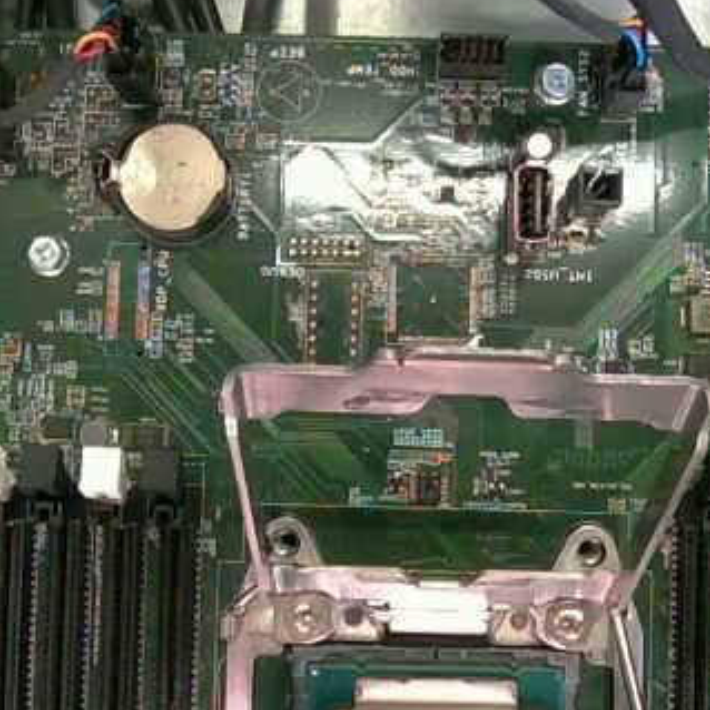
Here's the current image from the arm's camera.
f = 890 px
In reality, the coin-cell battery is 2.2 centimetres wide.
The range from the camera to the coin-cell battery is 16.0 centimetres.
